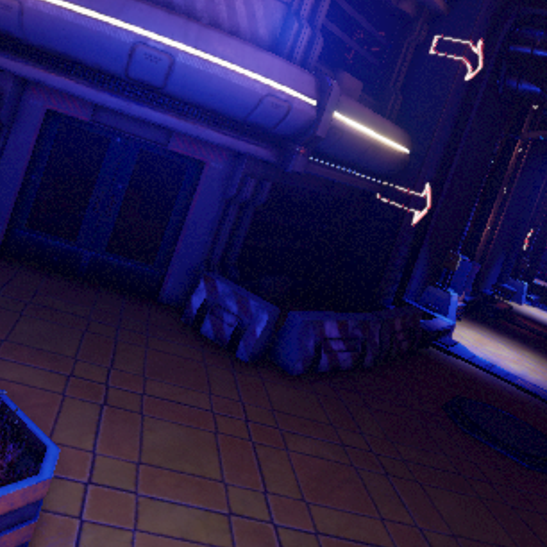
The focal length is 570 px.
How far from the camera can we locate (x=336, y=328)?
1022cm

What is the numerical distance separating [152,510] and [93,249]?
5577 mm

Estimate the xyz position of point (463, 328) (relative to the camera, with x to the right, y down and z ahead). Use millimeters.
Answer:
(5677, 1444, 17983)

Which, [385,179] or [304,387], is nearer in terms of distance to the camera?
[304,387]

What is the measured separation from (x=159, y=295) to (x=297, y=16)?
5.51m

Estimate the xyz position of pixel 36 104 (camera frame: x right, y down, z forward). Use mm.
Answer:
(-3951, -2823, 9044)

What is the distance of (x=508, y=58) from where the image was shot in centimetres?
1651

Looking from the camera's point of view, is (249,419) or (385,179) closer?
(249,419)

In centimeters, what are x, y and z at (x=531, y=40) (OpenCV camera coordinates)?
(739, -669, 1556)

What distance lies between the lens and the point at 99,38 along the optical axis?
24.9 ft

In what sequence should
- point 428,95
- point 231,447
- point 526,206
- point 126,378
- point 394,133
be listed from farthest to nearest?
point 526,206 > point 428,95 > point 394,133 > point 126,378 > point 231,447

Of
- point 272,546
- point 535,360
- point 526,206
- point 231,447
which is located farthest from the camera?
point 526,206

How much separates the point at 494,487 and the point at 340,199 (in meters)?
7.54

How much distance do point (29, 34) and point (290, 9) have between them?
431 centimetres

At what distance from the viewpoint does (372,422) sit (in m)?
8.97

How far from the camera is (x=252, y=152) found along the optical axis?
930cm

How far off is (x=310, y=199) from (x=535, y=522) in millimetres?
7533

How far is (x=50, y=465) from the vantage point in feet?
13.5

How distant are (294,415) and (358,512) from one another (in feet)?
5.82

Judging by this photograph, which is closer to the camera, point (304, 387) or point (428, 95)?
point (304, 387)

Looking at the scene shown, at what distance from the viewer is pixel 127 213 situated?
32.7ft

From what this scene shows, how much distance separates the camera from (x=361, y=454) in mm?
7914

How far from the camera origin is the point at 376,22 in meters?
12.4
